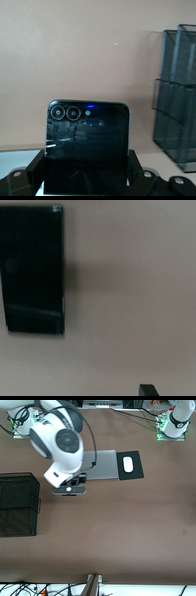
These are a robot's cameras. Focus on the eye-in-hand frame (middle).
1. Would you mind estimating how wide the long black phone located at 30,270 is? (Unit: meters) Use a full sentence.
Measured across, the long black phone located at 30,270 comes to 0.071 meters.
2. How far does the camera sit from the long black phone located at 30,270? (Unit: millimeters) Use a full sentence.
From where the picture was taken, the long black phone located at 30,270 is about 317 millimeters away.
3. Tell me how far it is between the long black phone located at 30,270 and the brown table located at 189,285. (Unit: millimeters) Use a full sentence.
A straight line from the long black phone located at 30,270 to the brown table located at 189,285 would be 180 millimeters long.
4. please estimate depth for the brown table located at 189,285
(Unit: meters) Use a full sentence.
Along the camera's viewing axis, the brown table located at 189,285 is 0.323 meters out.
